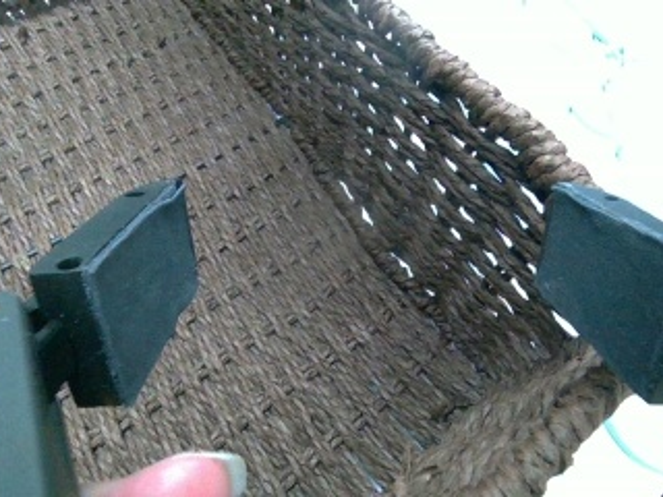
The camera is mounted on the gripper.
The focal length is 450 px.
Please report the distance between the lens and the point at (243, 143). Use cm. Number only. 25.7
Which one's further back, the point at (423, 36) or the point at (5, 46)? point at (5, 46)
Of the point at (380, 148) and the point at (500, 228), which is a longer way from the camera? point at (380, 148)
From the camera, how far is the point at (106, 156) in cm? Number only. 25.0
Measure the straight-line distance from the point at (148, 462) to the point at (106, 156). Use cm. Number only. 16.2
